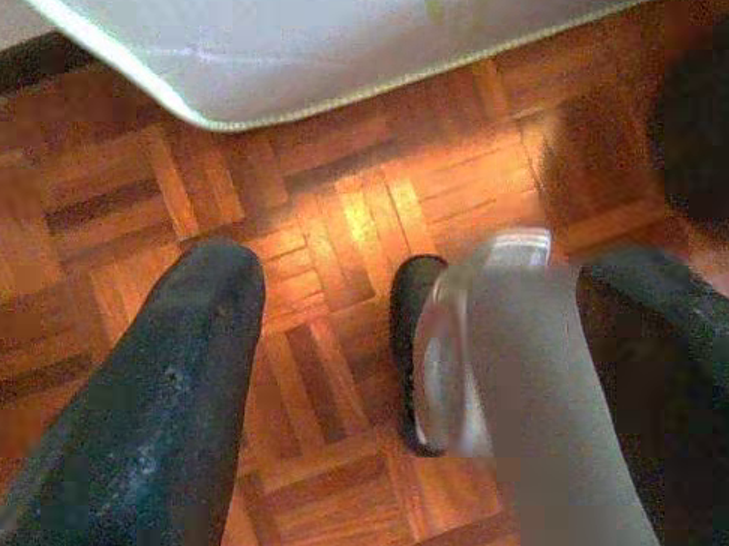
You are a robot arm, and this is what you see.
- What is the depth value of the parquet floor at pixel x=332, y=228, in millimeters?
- Around 626 mm.
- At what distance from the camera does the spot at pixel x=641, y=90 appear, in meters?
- Around 0.611 m.
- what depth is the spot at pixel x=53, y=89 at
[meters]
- Around 0.636 m.
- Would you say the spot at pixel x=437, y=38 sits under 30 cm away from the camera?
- No.
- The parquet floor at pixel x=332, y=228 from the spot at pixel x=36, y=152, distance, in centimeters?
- Around 32.3 cm.
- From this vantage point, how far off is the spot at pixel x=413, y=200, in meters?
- Around 0.624 m.
